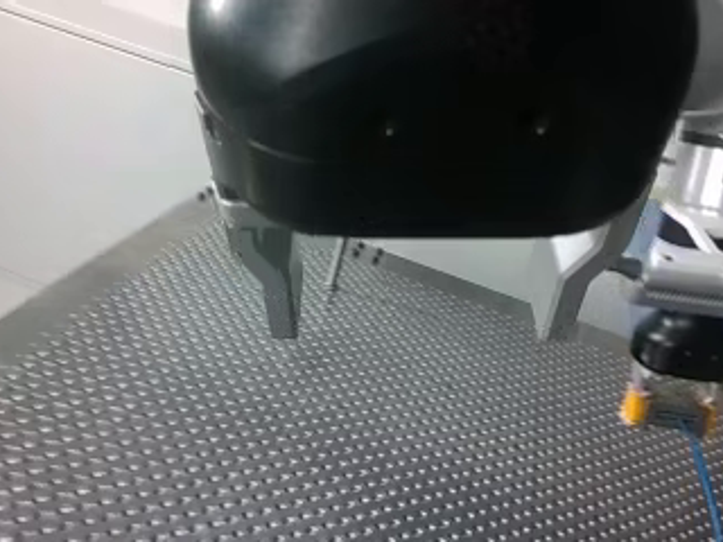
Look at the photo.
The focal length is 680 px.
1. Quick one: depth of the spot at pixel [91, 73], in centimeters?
162.2 cm.
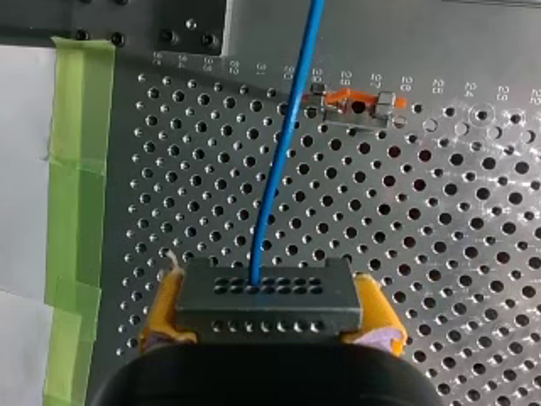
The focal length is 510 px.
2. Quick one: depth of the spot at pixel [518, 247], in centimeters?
34.1 cm.
